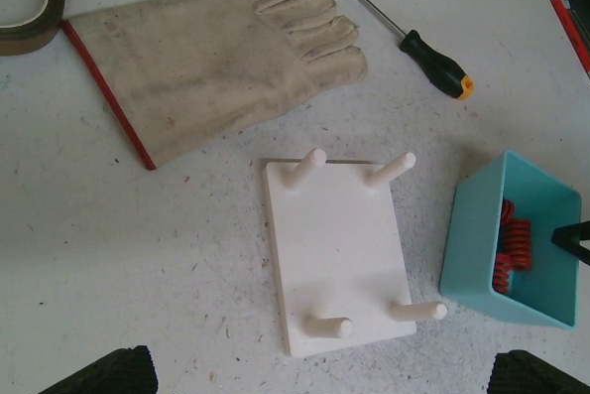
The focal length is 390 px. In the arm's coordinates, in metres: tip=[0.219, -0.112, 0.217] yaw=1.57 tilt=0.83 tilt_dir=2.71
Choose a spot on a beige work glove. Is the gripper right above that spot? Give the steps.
Beige work glove: at (196, 66)
Where the gripper would land: (208, 359)
Error right in the image ≈ -0.032 m
Error up in the image ≈ 0.226 m
Image right, in the arm's axes = (cos(yaw), sin(yaw)) = (cos(1.57), sin(1.57)) = (0.001, 1.000)
Image up, in the arm's axes = (-sin(yaw), cos(yaw)) = (-1.000, 0.001)
Move = error right × image right + error up × image up = -0.032 × (0.001, 1.000) + 0.226 × (-1.000, 0.001) = (-0.226, -0.032) m
New position = tip + move = (0.219, -0.112) + (-0.226, -0.032) = (-0.007, -0.144) m
Distance to move = √((-0.226)² + (-0.032)²) = 0.228 m
Lined up (within 0.02 m)? 0.228 ≥ 0.02, so no
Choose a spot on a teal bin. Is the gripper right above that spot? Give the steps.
Teal bin: at (542, 295)
Where the gripper would land: (208, 359)
Error right in the image ≈ 0.309 m
Error up in the image ≈ 0.058 m
Image right, in the arm's axes = (cos(yaw), sin(yaw)) = (cos(1.57), sin(1.57)) = (0.001, 1.000)
Image up, in the arm's axes = (-sin(yaw), cos(yaw)) = (-1.000, 0.001)
Move = error right × image right + error up × image up = 0.309 × (0.001, 1.000) + 0.058 × (-1.000, 0.001) = (-0.058, 0.309) m
New position = tip + move = (0.219, -0.112) + (-0.058, 0.309) = (0.161, 0.197) m
Distance to move = √((-0.058)² + 0.309²) = 0.314 m
Lined up (within 0.02 m)? 0.314 ≥ 0.02, so no
